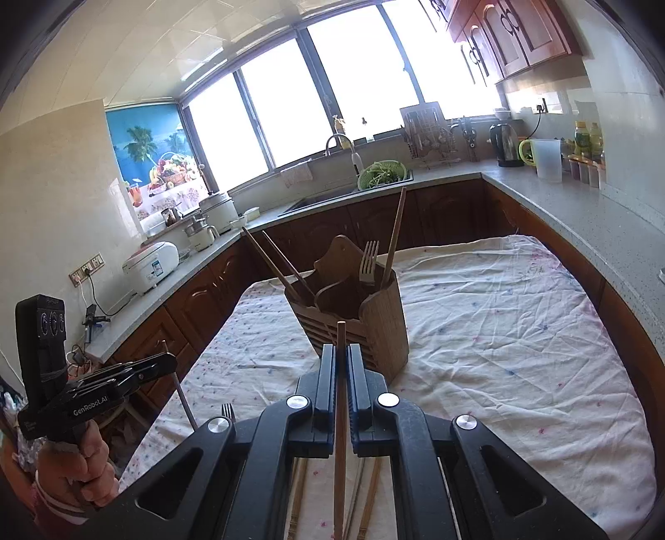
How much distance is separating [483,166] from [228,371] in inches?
55.69

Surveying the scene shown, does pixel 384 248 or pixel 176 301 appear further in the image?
pixel 384 248

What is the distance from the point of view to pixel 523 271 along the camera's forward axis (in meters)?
0.404

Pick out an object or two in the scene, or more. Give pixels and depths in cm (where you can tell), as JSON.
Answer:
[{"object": "wooden chopstick", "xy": [340, 416]}, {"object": "slatted wooden utensil holder", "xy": [353, 308]}, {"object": "rice cooker", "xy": [152, 266], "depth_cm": 111.3}, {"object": "fork", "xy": [227, 411]}]

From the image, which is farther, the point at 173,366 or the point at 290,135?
the point at 290,135

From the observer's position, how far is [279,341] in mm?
487

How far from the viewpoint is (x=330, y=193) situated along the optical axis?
5.507 feet

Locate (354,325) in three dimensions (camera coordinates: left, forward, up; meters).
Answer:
(-0.019, 0.281, -0.045)

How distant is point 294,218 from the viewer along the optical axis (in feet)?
4.553

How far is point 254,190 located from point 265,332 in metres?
1.757

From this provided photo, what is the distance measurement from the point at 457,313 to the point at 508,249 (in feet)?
0.748

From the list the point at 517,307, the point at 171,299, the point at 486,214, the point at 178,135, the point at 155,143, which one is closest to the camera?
the point at 517,307

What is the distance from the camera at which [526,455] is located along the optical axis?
0.163m

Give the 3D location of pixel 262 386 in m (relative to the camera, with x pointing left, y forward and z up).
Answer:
(0.125, 0.391, -0.169)

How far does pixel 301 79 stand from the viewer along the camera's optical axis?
153.3cm

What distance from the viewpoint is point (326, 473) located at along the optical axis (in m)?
0.235

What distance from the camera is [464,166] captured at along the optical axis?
1182 millimetres

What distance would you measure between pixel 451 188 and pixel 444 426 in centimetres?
125.3
